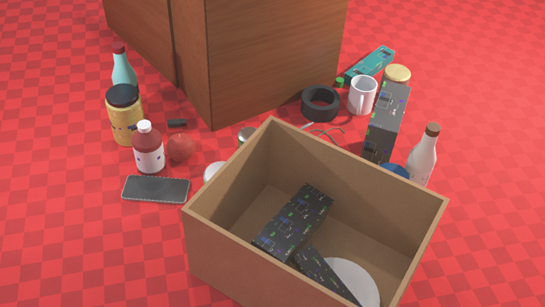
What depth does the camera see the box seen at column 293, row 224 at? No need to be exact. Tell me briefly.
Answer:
Somewhere near 1.1 m.
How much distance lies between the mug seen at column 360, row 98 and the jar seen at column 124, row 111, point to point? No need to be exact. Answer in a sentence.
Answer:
The distance is about 0.6 m.
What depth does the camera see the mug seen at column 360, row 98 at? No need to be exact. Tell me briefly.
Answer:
Depth: 1.4 m.
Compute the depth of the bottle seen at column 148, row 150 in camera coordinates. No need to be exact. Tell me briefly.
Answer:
1.2 m.
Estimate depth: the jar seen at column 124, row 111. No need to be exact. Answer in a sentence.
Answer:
Its depth is about 1.2 m.
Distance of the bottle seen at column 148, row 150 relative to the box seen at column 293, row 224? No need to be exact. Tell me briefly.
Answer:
Roughly 0.4 m.
